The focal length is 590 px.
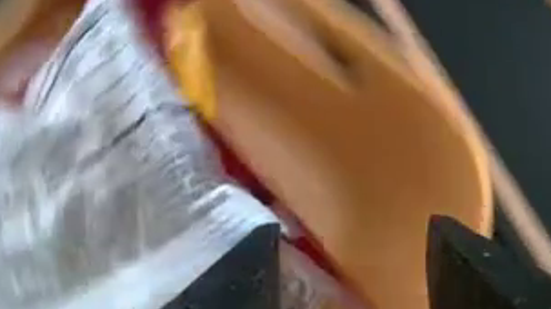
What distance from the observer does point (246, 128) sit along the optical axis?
216mm

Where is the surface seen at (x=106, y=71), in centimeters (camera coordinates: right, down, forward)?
(-4.0, -2.0, 14.1)

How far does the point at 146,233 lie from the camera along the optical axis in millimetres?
131

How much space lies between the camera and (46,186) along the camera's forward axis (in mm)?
139

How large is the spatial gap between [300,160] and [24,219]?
104 mm

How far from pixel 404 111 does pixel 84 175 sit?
91 mm

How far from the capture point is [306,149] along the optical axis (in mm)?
215

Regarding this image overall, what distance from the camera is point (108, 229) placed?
0.440ft

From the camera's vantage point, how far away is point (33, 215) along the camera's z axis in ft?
0.453

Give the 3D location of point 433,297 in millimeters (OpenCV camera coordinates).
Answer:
(27, 24, 98)

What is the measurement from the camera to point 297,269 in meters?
0.126

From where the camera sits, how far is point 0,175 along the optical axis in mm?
142

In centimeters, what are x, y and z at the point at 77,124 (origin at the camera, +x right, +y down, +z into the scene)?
(-4.6, -0.7, 14.0)

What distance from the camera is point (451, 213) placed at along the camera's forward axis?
0.168 metres
